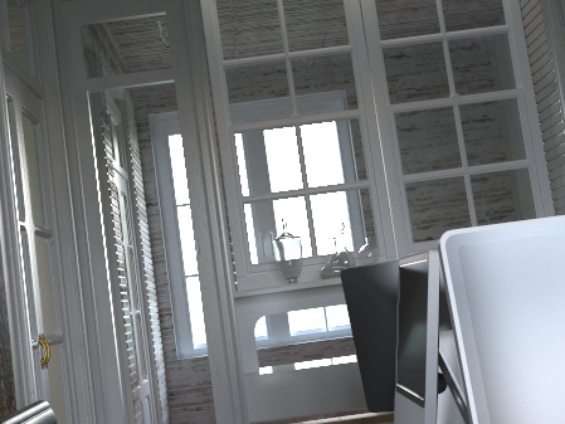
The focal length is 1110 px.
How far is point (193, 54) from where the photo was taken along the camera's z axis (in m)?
4.73

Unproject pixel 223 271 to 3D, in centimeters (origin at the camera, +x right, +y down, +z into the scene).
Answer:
(-25, 24, 466)

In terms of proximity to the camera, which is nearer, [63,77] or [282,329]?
[63,77]

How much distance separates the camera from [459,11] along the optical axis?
5164mm

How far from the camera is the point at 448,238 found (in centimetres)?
145

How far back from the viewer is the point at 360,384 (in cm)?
467

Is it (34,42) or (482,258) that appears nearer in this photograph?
(482,258)

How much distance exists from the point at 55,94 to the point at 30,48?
225 millimetres

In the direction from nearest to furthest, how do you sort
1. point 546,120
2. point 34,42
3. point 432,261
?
point 432,261 < point 34,42 < point 546,120

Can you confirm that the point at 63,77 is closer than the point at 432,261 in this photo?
No

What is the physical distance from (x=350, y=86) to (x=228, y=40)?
60 centimetres

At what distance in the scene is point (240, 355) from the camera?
4658 mm

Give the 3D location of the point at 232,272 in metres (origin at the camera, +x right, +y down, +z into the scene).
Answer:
(-0.21, 0.25, 4.68)

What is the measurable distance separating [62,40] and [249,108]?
0.92m

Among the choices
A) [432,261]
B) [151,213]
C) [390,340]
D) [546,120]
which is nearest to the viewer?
[432,261]

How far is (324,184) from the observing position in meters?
5.08

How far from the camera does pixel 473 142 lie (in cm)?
512

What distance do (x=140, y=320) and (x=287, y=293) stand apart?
9.27ft

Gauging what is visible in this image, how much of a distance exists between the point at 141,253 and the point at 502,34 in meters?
3.44

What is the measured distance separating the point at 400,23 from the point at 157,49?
1.16m

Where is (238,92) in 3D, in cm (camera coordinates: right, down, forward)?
(-20, -55, 510)

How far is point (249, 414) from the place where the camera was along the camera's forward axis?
15.2 feet

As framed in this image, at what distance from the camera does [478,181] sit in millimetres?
5104
